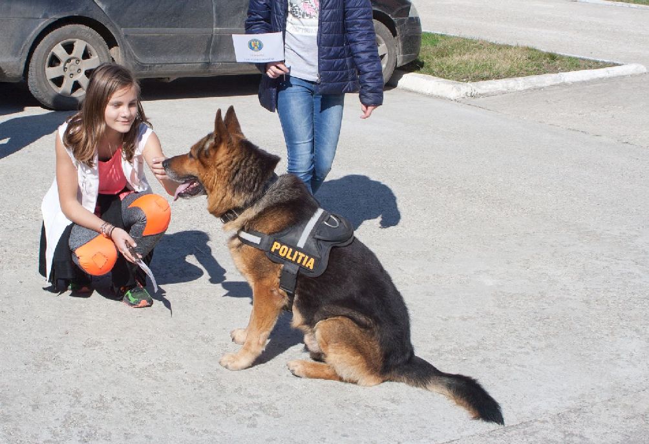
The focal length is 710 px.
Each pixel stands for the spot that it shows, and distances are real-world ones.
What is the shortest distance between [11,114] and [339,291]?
5823 millimetres

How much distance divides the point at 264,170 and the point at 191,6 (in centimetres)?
546

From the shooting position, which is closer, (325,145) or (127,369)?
(127,369)

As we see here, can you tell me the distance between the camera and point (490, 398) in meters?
3.38

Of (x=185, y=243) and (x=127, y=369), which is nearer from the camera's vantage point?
(x=127, y=369)

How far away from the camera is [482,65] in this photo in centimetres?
1085

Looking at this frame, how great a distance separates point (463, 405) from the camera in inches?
135

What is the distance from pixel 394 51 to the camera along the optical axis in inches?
394

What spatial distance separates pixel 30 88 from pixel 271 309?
220 inches

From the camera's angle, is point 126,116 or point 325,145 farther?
point 325,145

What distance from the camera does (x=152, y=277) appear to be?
3.97 metres

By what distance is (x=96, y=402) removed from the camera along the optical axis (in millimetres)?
3387

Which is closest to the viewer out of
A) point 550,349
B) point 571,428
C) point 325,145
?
point 571,428

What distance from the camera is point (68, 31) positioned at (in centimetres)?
797

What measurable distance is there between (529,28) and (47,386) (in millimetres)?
13958

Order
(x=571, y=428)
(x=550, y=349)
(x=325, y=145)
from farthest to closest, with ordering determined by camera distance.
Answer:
(x=325, y=145) > (x=550, y=349) > (x=571, y=428)

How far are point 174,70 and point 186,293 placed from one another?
476 cm

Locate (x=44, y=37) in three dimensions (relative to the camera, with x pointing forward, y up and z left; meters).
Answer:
(7.92, 2.04, 3.11)

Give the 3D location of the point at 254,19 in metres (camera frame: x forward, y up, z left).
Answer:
(4.71, 1.33, 0.46)

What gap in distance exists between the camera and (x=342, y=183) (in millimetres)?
6625

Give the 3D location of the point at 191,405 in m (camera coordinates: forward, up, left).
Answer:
(3.43, -0.88, 0.64)

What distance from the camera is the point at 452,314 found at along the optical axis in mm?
4438

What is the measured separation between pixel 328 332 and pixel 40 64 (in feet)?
19.2
